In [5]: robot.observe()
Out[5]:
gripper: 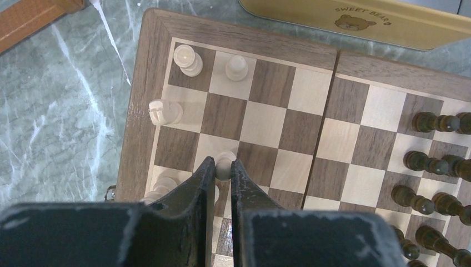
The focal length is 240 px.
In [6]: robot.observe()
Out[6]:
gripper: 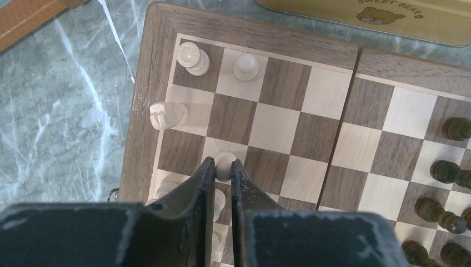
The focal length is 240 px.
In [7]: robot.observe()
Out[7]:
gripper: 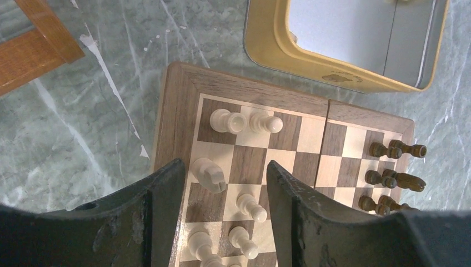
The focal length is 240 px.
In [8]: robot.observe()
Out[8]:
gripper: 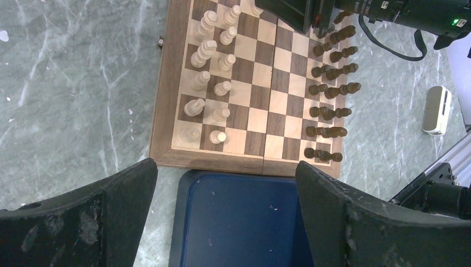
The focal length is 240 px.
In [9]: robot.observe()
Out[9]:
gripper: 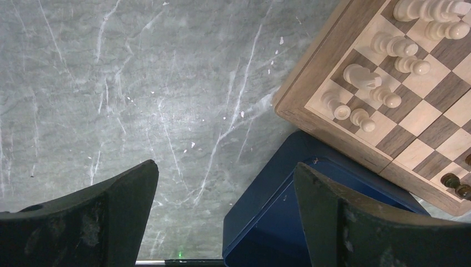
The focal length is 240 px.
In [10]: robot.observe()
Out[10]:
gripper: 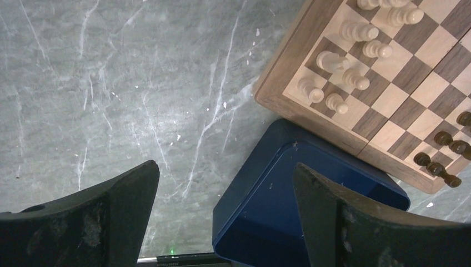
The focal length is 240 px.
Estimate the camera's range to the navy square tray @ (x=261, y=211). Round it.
about 14 inches

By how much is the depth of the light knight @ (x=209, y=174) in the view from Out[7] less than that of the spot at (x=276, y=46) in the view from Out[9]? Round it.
3 inches

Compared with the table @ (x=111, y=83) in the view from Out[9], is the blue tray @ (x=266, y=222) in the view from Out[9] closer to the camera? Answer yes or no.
no

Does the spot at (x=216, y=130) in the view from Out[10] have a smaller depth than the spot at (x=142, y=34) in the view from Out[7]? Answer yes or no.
no

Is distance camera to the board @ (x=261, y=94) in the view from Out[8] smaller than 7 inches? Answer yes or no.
no

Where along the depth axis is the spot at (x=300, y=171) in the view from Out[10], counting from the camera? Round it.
about 5 inches

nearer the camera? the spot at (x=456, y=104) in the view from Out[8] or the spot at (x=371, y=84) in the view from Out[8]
the spot at (x=371, y=84) in the view from Out[8]

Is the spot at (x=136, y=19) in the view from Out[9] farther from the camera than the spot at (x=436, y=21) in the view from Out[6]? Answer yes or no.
yes

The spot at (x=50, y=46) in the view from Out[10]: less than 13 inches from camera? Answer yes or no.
yes

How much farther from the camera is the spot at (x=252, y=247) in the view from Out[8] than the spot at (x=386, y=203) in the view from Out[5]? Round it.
6 inches

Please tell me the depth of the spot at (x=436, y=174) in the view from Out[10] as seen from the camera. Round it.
about 11 inches

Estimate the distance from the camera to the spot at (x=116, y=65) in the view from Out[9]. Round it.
about 9 inches

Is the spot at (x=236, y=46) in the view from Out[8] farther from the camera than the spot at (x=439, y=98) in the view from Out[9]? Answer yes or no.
yes

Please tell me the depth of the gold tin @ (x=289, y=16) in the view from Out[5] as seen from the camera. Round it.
about 7 inches

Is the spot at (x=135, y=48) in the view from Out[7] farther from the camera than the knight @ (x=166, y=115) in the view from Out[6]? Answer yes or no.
yes

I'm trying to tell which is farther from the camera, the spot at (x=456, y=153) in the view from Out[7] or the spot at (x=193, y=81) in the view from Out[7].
the spot at (x=456, y=153) in the view from Out[7]

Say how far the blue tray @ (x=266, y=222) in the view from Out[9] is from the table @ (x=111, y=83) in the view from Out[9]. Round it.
about 10 inches

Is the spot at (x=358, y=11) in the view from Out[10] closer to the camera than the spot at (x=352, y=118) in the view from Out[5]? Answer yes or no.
no

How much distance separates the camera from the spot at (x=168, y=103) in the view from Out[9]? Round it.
about 10 inches

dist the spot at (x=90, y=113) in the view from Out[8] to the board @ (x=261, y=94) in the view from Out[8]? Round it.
about 8 inches

